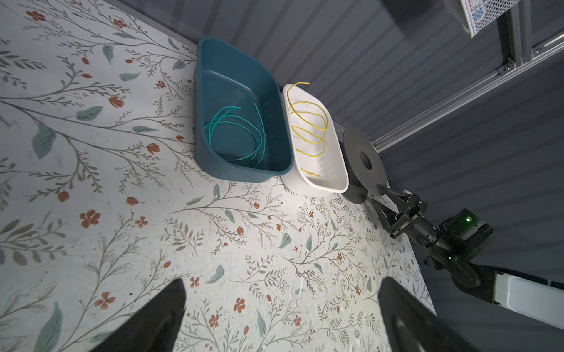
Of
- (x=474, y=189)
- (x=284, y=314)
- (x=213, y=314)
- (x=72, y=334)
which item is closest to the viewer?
(x=72, y=334)

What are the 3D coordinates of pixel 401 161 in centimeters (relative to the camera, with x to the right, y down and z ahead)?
(49.2, -5.6, 81.4)

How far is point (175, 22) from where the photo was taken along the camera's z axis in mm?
397

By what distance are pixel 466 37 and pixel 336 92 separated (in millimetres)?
335

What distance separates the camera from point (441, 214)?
0.679 meters

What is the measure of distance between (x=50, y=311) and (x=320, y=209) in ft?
1.320

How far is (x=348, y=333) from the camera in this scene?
0.363 meters

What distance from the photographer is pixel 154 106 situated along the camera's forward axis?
0.981ft

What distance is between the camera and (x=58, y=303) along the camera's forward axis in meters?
0.175

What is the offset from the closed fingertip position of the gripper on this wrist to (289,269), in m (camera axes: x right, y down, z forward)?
(0.012, 0.097, 0.242)

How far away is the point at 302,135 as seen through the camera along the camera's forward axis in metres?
0.521

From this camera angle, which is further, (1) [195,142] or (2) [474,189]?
(2) [474,189]

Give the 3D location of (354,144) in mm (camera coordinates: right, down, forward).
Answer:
(201, -82, 549)

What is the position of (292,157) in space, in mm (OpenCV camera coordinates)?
(17, -30, 351)

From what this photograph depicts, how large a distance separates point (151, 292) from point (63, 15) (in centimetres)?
36.2

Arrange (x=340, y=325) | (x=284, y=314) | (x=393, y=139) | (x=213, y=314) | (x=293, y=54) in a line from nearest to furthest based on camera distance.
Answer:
(x=213, y=314)
(x=284, y=314)
(x=340, y=325)
(x=293, y=54)
(x=393, y=139)

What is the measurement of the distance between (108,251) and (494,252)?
88.1 cm

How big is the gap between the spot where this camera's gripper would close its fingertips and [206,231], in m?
0.212

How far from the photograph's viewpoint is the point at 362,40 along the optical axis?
1.567 feet

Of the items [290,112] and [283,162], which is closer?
[283,162]

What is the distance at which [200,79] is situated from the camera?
289 mm

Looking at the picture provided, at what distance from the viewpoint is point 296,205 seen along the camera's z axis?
0.408 meters

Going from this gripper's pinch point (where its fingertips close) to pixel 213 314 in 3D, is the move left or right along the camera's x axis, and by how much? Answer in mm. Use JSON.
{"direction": "left", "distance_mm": 84}

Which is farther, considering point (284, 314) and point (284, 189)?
point (284, 189)

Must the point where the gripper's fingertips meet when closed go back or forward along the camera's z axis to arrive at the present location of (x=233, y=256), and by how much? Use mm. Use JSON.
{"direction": "forward", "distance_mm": 193}

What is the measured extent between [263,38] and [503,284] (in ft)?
2.138

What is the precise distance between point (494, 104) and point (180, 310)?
3.041 ft
